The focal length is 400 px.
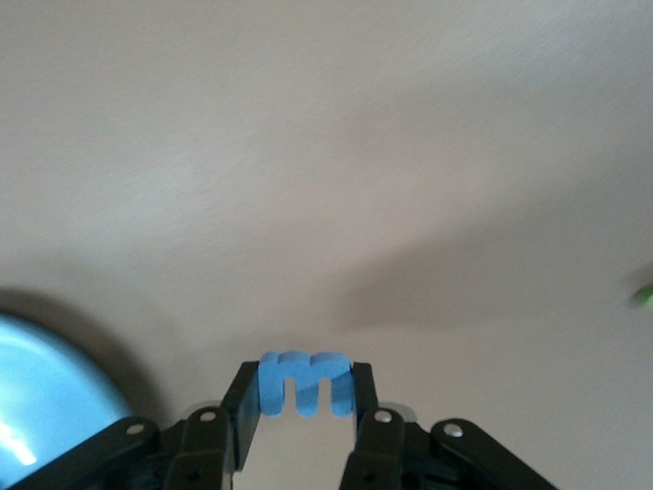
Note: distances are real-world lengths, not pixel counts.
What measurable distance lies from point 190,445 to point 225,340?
0.122 meters

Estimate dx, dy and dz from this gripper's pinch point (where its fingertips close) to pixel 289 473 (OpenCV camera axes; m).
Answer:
(-0.015, 0.075, 0.078)

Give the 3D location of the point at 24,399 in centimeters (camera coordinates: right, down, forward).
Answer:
(-18.8, 9.2, 24.1)

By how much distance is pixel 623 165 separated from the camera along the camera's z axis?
0.181 m

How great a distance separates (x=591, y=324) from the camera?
7.93 inches

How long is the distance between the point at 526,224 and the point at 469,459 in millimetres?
131

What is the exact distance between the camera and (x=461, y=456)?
3.85 inches

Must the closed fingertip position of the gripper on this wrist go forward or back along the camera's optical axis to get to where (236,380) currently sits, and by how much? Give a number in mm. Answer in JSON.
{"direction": "back", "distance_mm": 21}

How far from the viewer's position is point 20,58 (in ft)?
0.637

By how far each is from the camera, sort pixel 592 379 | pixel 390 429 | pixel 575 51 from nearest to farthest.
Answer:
pixel 390 429 < pixel 575 51 < pixel 592 379

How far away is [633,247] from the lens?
0.190 m

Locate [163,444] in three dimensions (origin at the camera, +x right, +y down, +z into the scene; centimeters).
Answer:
(-4.7, 5.5, 11.1)

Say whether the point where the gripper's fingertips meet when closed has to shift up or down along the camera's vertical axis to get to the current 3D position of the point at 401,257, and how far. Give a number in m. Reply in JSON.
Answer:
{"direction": "up", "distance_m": 0.058}

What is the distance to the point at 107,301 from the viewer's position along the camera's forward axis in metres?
0.223

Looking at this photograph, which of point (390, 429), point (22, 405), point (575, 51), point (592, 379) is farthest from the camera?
point (22, 405)

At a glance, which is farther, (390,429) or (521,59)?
(521,59)

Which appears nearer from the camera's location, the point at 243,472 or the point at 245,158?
the point at 245,158

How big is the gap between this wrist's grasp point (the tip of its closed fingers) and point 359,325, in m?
0.060

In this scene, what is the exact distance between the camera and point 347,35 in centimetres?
17.8

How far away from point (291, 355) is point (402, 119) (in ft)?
0.386

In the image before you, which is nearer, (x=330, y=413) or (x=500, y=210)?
(x=500, y=210)

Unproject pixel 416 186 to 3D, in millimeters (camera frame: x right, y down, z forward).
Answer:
(42, -31, 192)

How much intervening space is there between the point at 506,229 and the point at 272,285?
122 millimetres

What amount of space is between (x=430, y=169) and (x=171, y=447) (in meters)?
0.154

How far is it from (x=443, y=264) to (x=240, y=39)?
14.6 centimetres

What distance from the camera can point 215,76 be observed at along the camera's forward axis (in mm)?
188

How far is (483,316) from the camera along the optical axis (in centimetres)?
20.6
